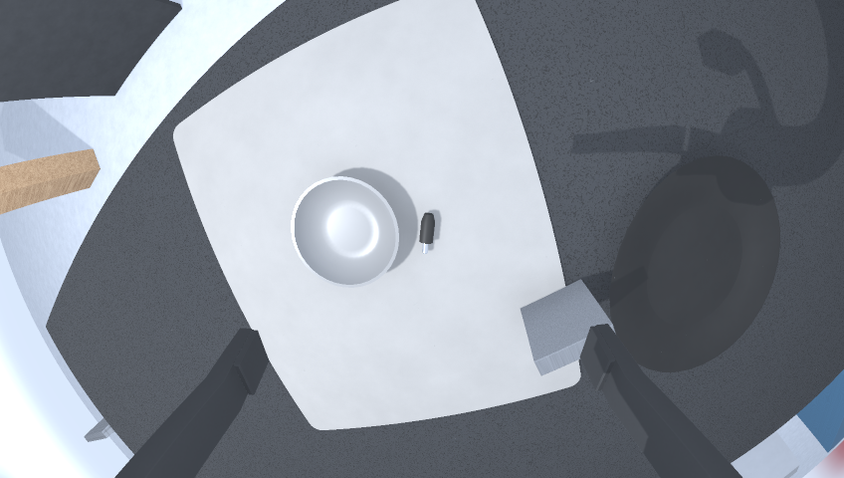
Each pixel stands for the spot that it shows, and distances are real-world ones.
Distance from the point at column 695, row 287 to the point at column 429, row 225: 296 millimetres
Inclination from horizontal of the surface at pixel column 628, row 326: 26°
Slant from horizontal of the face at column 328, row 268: 45°
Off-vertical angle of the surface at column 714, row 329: 67°
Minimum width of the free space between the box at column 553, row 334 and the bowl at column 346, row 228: 129 millimetres
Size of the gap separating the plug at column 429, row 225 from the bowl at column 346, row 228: 21 millimetres
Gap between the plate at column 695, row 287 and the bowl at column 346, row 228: 195 millimetres
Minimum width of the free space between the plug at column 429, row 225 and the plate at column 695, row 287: 167 millimetres
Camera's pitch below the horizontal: 72°
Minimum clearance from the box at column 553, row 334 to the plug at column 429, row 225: 106 millimetres
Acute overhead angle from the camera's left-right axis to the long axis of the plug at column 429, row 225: 85°
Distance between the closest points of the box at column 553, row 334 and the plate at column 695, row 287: 18 millimetres
